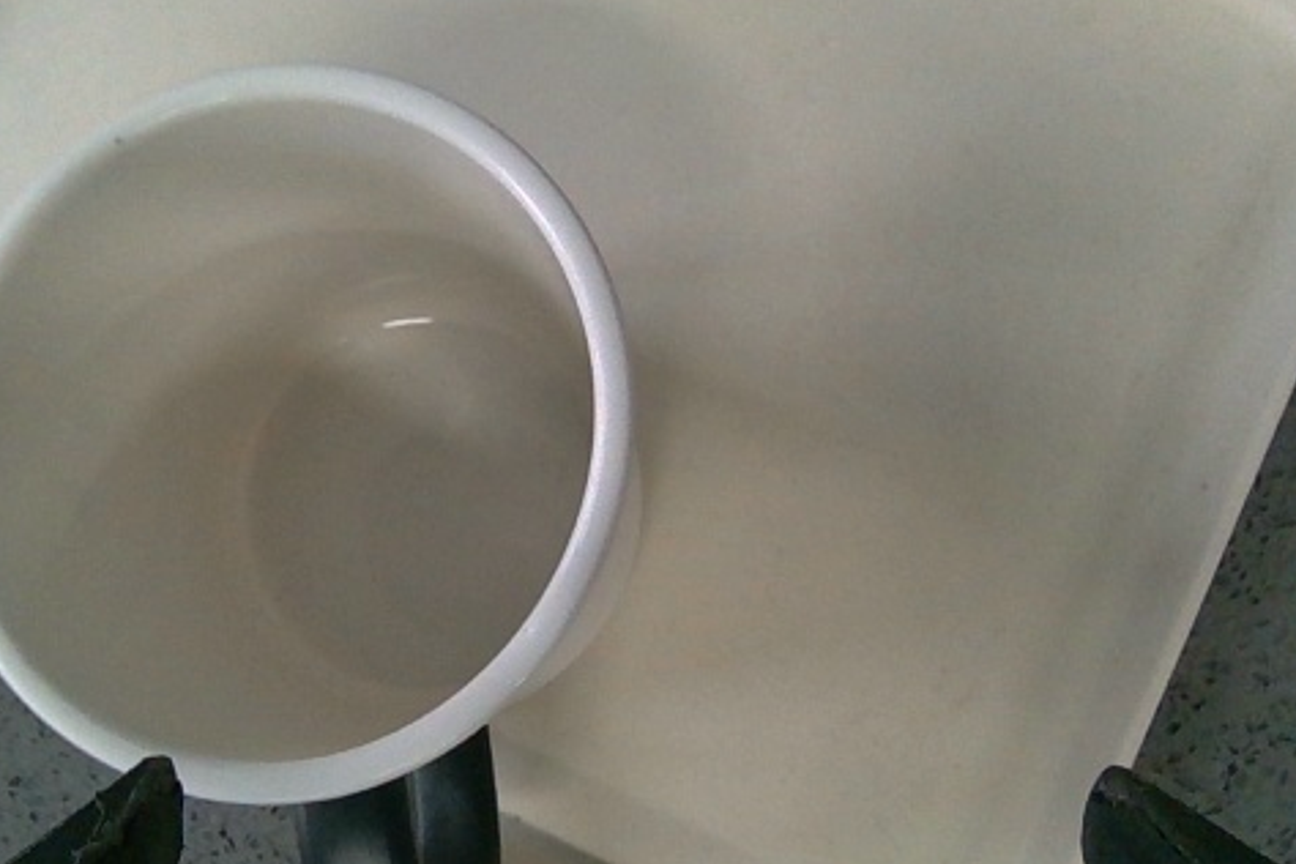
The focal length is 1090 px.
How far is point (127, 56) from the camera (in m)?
0.243
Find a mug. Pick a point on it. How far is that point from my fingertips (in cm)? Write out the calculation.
Where the fingertips would meet: pixel (630, 796), depth ≈ 10.0 cm
Mug: pixel (280, 463), depth ≈ 22.5 cm
Ahead = object depth − fingertip depth = 22.5 − 10.0 = 12.5 cm
Right of the fingertips ≈ -6.3 cm
Down from the fingertips ≈ -4.1 cm
Total distance = √(ahead² + right² + down²) = √(12.5² + (-6.3)² + (-4.1)²) = 14.6 cm
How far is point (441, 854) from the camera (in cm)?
15.0
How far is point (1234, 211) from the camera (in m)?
0.205
